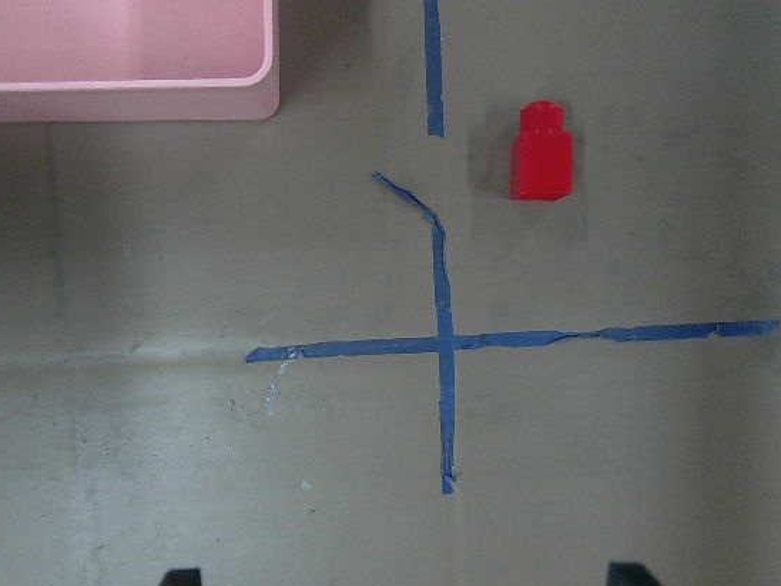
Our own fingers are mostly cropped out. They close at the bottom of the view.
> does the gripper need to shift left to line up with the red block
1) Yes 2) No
2) No
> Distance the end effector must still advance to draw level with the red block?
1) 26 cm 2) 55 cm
1) 26 cm
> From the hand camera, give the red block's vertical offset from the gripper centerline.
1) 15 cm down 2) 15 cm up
2) 15 cm up
